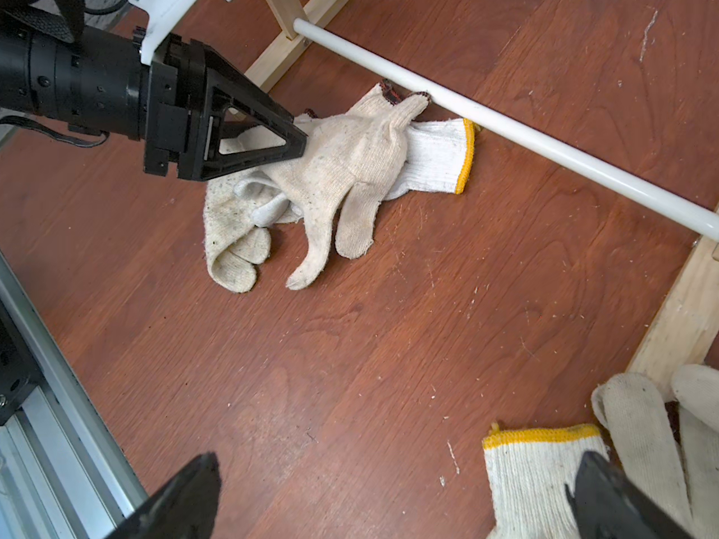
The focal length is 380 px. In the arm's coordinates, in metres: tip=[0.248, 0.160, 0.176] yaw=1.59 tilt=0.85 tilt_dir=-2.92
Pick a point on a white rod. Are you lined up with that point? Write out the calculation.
White rod: at (661, 201)
Going straight down, the gripper lands at: (456, 440)
Error right in the picture ≈ 0.141 m
Error up in the picture ≈ 0.138 m
Picture right, in the arm's axes = (cos(yaw), sin(yaw)) = (cos(1.59), sin(1.59)) = (-0.019, 1.000)
Picture up, in the arm's axes = (-sin(yaw), cos(yaw)) = (-1.000, -0.019)
Move = error right · picture right + error up · picture up = 0.141 · (-0.019, 1.000) + 0.138 · (-1.000, -0.019) = (-0.141, 0.138) m
Goal = tip + move = (0.248, 0.160) + (-0.141, 0.138) = (0.107, 0.298) m
Length of the move = √((-0.141)² + 0.138²) = 0.197 m
Lined up (within 0.02 m)? 0.197 ≥ 0.02, so no
